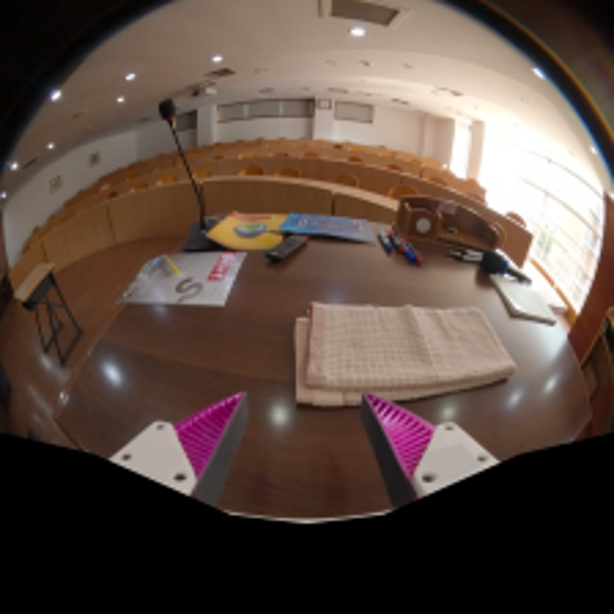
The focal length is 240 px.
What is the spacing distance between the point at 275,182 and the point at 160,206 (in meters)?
1.69

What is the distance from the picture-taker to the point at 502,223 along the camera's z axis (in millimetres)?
1838

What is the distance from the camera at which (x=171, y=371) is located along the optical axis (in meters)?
0.30

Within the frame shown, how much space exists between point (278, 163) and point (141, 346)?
3529 mm

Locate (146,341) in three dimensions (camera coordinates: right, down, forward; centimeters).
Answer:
(-27.6, 6.0, 34.1)

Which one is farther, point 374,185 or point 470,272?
point 374,185

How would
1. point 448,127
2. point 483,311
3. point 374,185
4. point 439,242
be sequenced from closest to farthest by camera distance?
point 483,311 → point 439,242 → point 374,185 → point 448,127

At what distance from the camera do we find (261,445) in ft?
0.77

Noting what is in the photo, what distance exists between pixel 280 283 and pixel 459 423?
16.02 inches

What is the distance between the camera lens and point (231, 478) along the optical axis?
0.20m

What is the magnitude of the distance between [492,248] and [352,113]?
667.6 cm

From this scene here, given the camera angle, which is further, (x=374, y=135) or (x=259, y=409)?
(x=374, y=135)

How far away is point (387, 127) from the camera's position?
5.05 metres

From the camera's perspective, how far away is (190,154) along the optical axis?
4.34 metres

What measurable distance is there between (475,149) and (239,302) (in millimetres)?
6287

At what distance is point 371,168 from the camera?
268.3 cm

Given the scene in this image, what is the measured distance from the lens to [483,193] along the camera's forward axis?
9.420 ft

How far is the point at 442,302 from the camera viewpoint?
1.493 ft

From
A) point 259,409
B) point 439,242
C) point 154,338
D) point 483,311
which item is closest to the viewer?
point 259,409

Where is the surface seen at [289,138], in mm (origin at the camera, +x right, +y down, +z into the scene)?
(-518, -4780, 5602)

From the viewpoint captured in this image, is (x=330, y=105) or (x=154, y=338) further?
(x=330, y=105)

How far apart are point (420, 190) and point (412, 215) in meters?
2.36

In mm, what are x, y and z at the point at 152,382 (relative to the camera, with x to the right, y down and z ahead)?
(-226, 111, 282)
